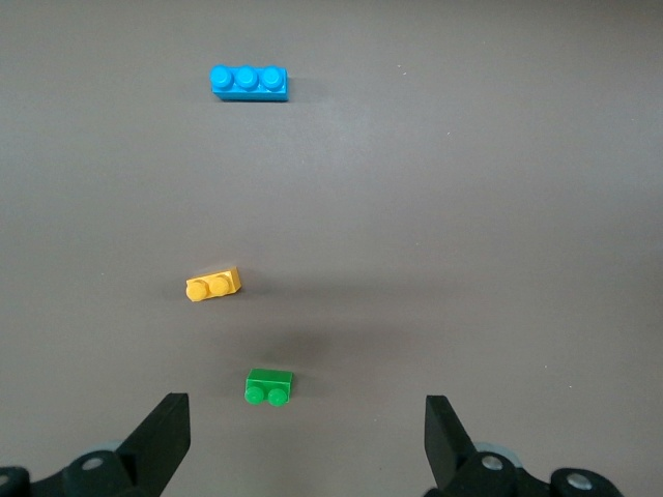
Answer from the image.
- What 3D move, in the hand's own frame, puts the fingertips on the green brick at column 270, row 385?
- left by 0.080 m, down by 0.159 m and forward by 0.387 m
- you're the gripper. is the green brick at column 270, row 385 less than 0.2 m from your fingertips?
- no
